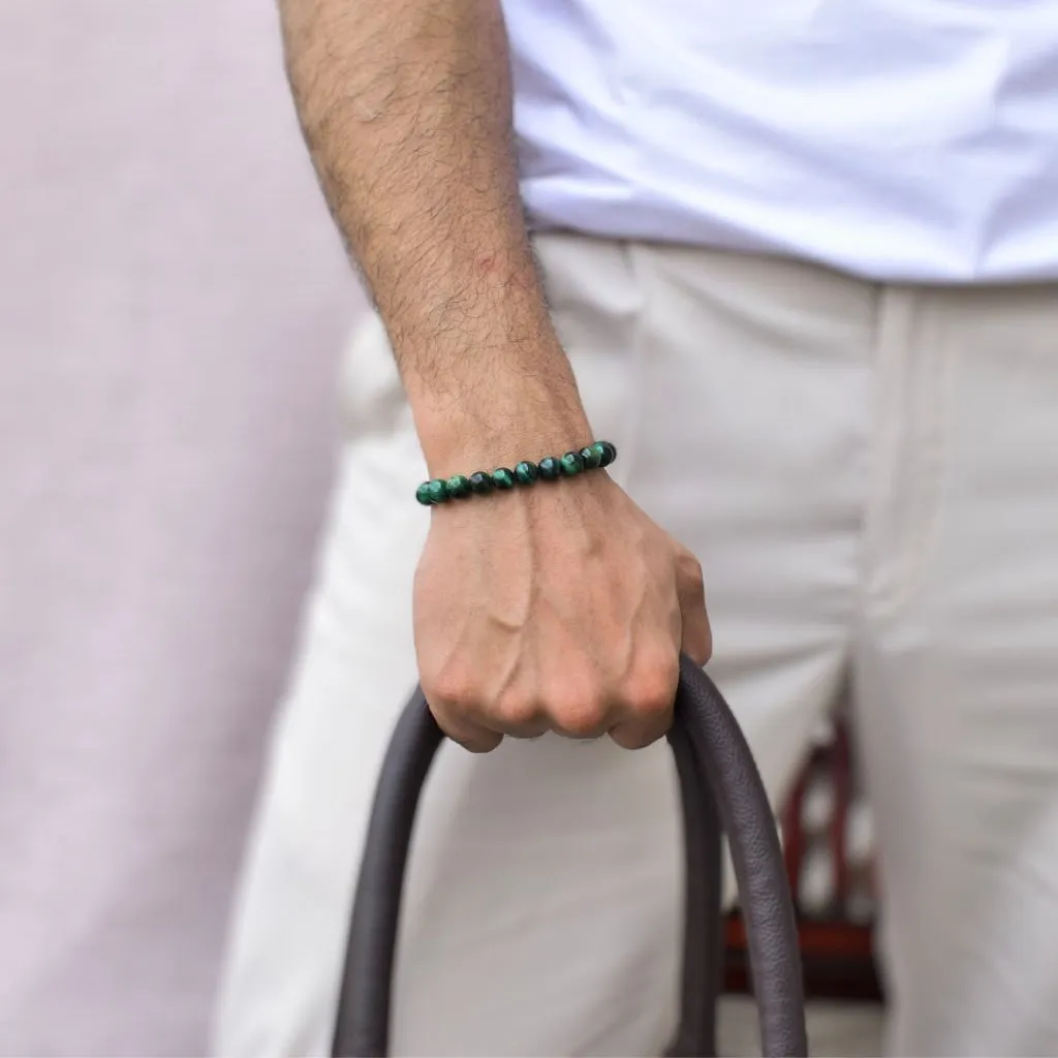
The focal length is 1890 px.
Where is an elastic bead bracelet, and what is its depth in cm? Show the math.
Location: (517, 475)
Opposite edges: (414, 496), (616, 452)
Apparent span = √((616 − 414)² + (496 − 452)²) = 207 px
Actual span ≈ 7.2 cm
Depth = focal length × actual span ÷ apparent span = 1890 × 7.2 ÷ 207 = 65.7 cm
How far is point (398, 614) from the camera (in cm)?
77.4
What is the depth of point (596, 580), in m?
0.648
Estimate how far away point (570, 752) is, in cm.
77.5
